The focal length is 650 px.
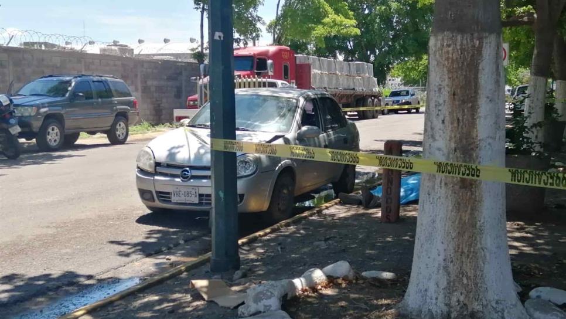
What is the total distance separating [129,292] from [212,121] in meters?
1.68

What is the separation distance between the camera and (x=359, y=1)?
47.1 meters

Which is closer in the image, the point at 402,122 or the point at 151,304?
the point at 151,304

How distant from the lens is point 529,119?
1153 centimetres

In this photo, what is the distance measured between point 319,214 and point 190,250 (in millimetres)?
2089

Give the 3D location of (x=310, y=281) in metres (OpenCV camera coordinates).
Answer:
(0.23, 0.99, 5.26)

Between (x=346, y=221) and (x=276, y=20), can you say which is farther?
(x=276, y=20)

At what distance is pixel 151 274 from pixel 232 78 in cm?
212

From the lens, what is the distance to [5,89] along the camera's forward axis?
68.4 feet

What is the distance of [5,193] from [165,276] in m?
5.70

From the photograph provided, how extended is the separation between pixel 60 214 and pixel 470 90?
6301 mm

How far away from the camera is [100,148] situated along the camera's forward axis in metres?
17.9

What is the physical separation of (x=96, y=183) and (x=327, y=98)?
173 inches

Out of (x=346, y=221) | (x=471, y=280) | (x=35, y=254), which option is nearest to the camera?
(x=471, y=280)

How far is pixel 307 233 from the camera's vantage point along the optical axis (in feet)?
24.8

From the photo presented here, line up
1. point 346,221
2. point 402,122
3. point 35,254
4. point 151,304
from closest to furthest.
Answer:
point 151,304 → point 35,254 → point 346,221 → point 402,122

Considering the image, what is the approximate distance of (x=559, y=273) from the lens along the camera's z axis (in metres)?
5.72

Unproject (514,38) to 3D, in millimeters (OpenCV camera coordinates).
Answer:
(7647, -3973, 21375)

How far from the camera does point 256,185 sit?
7.70 metres

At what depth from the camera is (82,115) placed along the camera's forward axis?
17.8 m

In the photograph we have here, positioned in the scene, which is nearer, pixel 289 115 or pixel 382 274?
pixel 382 274

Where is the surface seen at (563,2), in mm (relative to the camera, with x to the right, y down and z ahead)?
(4687, -2620, 10828)

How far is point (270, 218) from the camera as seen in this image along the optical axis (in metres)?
8.20
